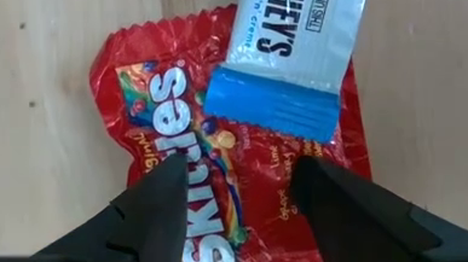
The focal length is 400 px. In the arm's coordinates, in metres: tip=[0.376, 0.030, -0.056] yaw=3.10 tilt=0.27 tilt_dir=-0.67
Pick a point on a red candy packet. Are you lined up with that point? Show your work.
Red candy packet: pixel (250, 255)
Where the gripper would land: (258, 175)
Error right in the picture ~ -0.001 m
Error up in the picture ~ -0.022 m
Picture right, in the arm's axes = (cos(yaw), sin(yaw)) = (cos(3.10), sin(3.10)) = (-0.999, 0.042)
Picture up, in the arm's axes = (-sin(yaw), cos(yaw)) = (-0.042, -0.999)
Move = error right * picture right + error up * picture up = -0.001 * (-0.999, 0.042) + (-0.022) * (-0.042, -0.999) = (0.002, 0.022) m
Target = tip + move = (0.376, 0.030) + (0.002, 0.022) = (0.378, 0.052) m
Length of the move = sqrt(0.002**2 + 0.022**2) = 0.022 m
Lined up (within 0.02 m)? 0.022 >= 0.02, so no
